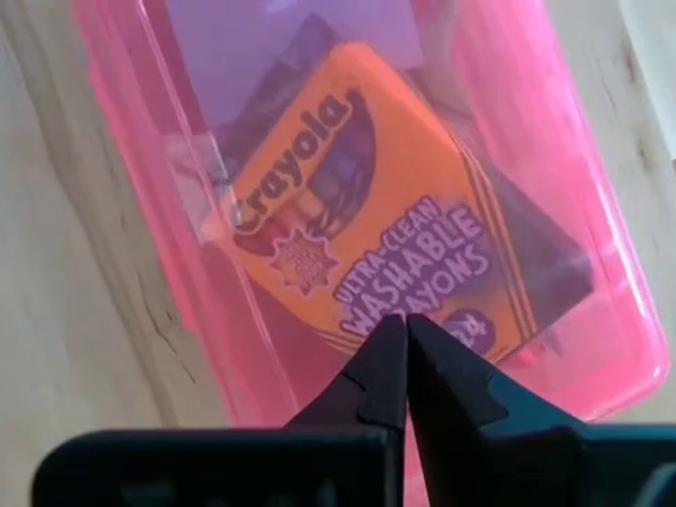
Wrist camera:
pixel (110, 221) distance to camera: 17.5 cm
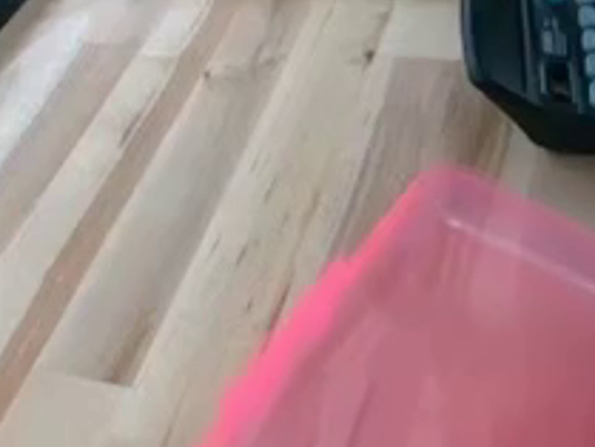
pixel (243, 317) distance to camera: 36.7 cm
